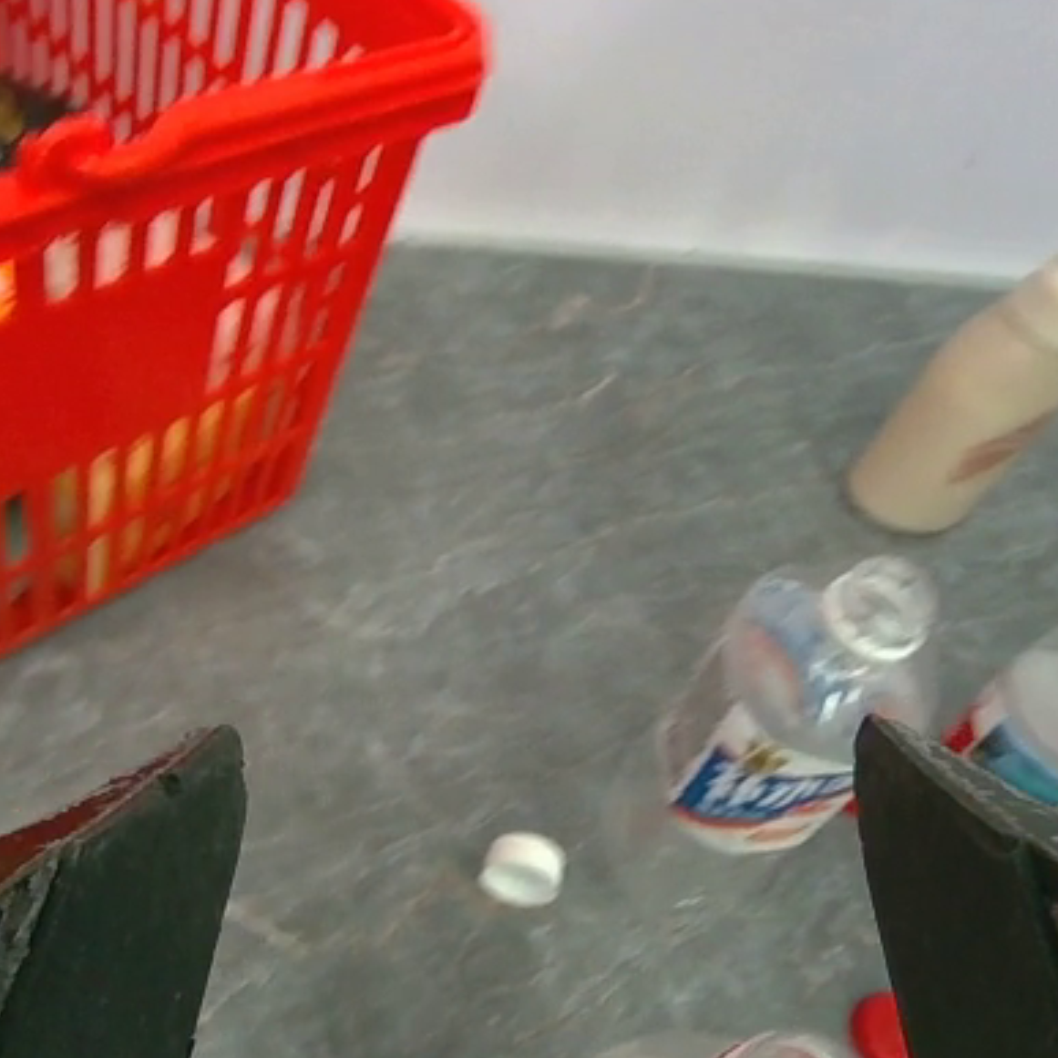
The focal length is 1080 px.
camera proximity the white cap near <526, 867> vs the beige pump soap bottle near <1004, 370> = white cap
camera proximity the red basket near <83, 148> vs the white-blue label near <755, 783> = red basket
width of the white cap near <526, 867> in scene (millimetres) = 32
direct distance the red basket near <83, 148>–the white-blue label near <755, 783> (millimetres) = 256
